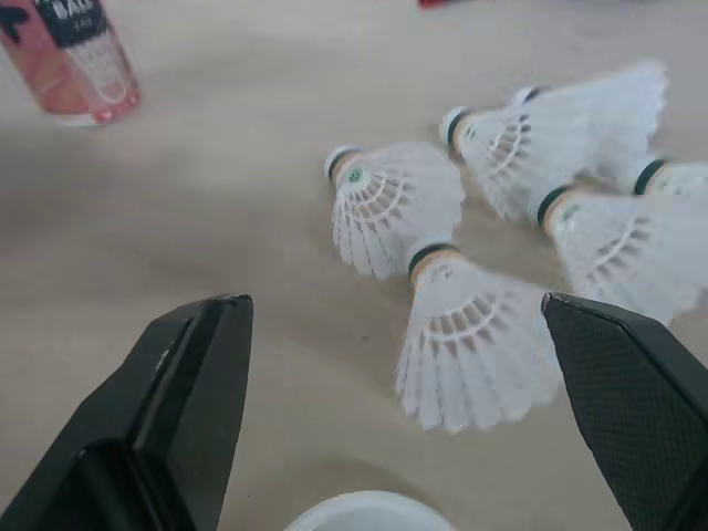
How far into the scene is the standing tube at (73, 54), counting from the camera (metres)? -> 0.266 metres
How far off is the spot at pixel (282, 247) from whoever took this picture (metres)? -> 0.212 metres
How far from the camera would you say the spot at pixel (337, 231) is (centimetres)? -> 20.9 centimetres
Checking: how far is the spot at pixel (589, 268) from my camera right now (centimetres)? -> 17.8 centimetres
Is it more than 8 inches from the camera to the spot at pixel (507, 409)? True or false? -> False
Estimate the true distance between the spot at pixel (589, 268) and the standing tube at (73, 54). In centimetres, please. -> 31.2 centimetres
